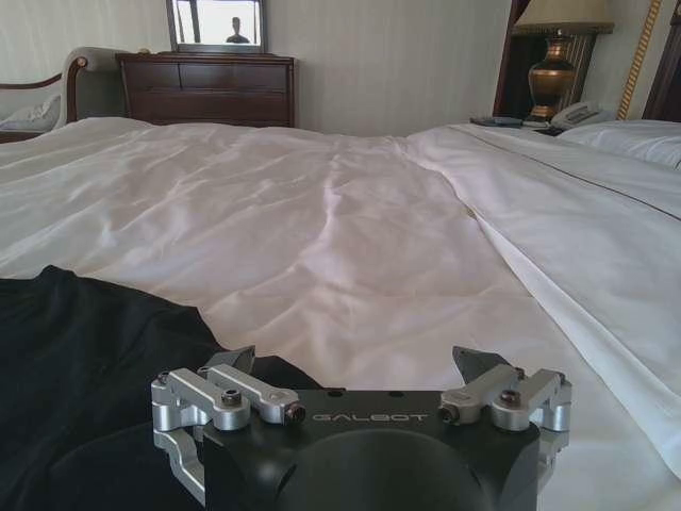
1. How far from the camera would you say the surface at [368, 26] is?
The camera is 303.2cm from the surface at [368, 26].
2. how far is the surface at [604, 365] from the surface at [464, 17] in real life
About 336.5cm.
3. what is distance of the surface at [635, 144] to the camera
Roughly 118.9cm.
